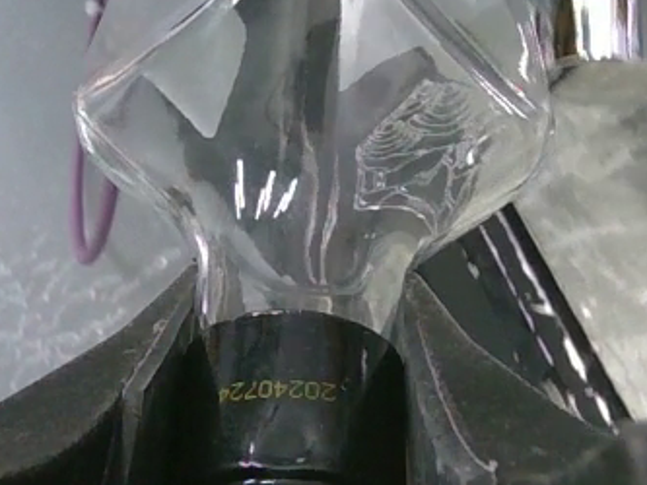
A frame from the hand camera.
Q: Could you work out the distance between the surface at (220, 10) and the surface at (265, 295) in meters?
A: About 0.041 m, straight-line.
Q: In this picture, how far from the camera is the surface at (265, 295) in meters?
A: The camera is 0.121 m from the surface at (265, 295).
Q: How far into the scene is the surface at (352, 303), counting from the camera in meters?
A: Approximately 0.122 m.
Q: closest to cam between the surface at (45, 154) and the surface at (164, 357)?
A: The closer one is the surface at (164, 357).
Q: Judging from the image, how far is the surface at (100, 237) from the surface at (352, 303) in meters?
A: Roughly 0.347 m.
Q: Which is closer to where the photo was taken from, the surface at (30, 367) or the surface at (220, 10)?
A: The surface at (220, 10) is closer.
